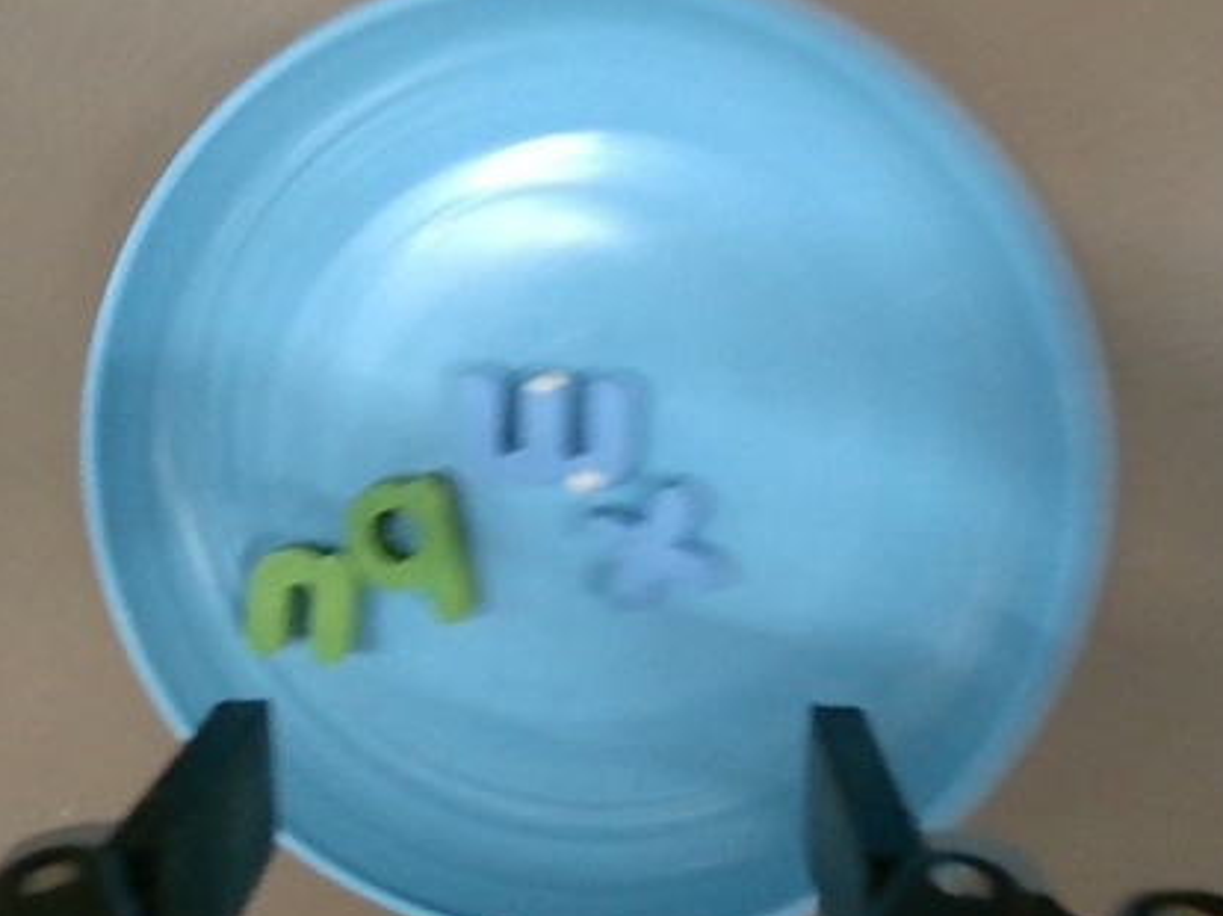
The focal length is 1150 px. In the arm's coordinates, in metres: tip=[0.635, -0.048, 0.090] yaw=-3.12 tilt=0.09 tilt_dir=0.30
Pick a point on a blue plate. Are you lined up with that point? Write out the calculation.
Blue plate: pixel (896, 226)
Going straight down, the gripper lands at: (597, 597)
Error right in the image ≈ 0.061 m
Error up in the image ≈ 0.079 m
Image right, in the arm's axes = (cos(yaw), sin(yaw)) = (cos(-3.12), sin(-3.12)) = (-1.000, -0.022)
Image up, in the arm's axes = (-sin(yaw), cos(yaw)) = (0.022, -1.000)
Move = error right × image right + error up × image up = 0.061 × (-1.000, -0.022) + 0.079 × (0.022, -1.000) = (-0.059, -0.080) m
New position = tip + move = (0.635, -0.048) + (-0.059, -0.080) = (0.576, -0.128) m
Length of the move = √((-0.059)² + (-0.080)²) = 0.099 m
Lined up (within 0.02 m)? 0.099 ≥ 0.02, so no
